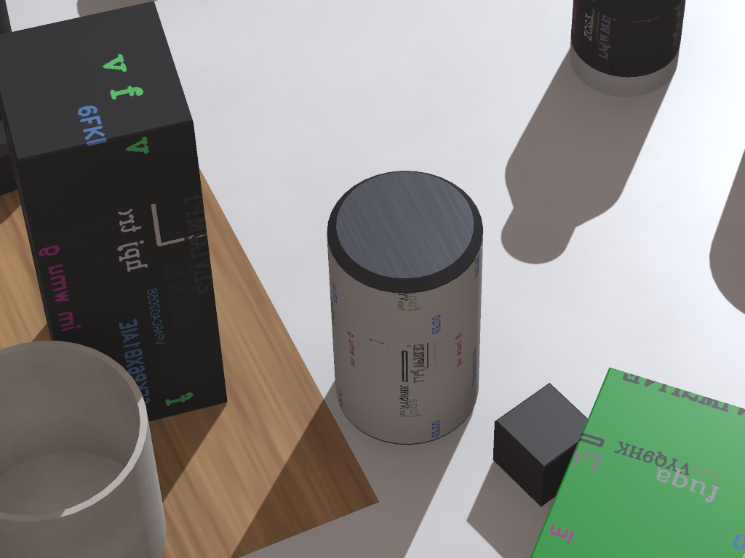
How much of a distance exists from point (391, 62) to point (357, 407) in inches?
9.20

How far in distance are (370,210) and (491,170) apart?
18.4cm

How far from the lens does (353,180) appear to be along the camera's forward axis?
114.1 centimetres

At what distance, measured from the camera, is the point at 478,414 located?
1.053 meters

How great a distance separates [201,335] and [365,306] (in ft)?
0.292

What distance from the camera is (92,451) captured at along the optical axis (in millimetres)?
1037

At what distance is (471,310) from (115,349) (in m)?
0.157

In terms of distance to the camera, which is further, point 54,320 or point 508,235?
point 508,235

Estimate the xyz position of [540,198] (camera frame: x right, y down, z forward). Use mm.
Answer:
(83, -40, 1131)

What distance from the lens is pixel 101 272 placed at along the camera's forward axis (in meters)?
0.961

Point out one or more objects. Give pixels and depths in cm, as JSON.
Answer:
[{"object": "can", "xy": [406, 305], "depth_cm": 95.6}]

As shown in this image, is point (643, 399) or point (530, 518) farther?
point (530, 518)

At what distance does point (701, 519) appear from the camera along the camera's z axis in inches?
35.99

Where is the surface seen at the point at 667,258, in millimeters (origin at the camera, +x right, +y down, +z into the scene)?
(142, -10, 1107)

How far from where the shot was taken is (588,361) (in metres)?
1.070

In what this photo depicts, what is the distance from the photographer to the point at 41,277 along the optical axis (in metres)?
0.953

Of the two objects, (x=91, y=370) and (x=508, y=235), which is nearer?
(x=91, y=370)

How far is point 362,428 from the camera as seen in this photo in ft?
3.414
